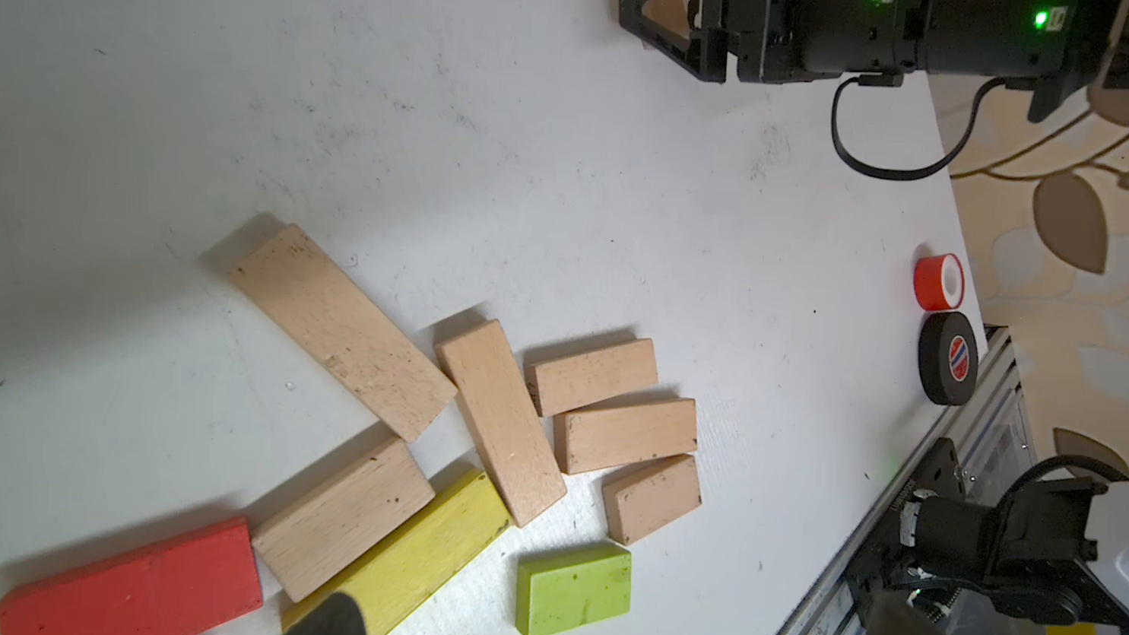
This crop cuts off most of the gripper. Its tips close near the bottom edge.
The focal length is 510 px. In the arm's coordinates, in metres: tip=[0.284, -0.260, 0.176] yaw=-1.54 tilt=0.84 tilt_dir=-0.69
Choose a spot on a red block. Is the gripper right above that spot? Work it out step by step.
Red block: at (84, 621)
Where the gripper would land: (410, 500)
Gap right in the image ≈ -0.095 m
Gap up in the image ≈ -0.024 m
Image right, in the arm's axes = (cos(yaw), sin(yaw)) = (cos(-1.54), sin(-1.54)) = (0.031, -1.000)
Image up, in the arm's axes = (-sin(yaw), cos(yaw)) = (1.000, 0.031)
Move = gap right × image right + gap up × image up = -0.095 × (0.031, -1.000) + (-0.024) × (1.000, 0.031) = (-0.027, 0.094) m
Target = tip + move = (0.284, -0.260) + (-0.027, 0.094) = (0.257, -0.166) m
Distance to move = √((-0.027)² + 0.094²) = 0.098 m
Lined up (within 0.02 m)? 0.098 ≥ 0.02, so no
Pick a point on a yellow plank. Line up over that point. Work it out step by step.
Yellow plank: at (398, 573)
Where the gripper would land: (410, 500)
Gap right in the image ≈ -0.003 m
Gap up in the image ≈ -0.028 m
Image right, in the arm's axes = (cos(yaw), sin(yaw)) = (cos(-1.54), sin(-1.54)) = (0.031, -1.000)
Image up, in the arm's axes = (-sin(yaw), cos(yaw)) = (1.000, 0.031)
Move = gap right × image right + gap up × image up = -0.003 × (0.031, -1.000) + (-0.028) × (1.000, 0.031) = (-0.028, 0.002) m
Target = tip + move = (0.284, -0.260) + (-0.028, 0.002) = (0.256, -0.258) m
Distance to move = √((-0.028)² + 0.002²) = 0.028 m
Lined up already (within 0.02 m)? 0.028 ≥ 0.02, so no
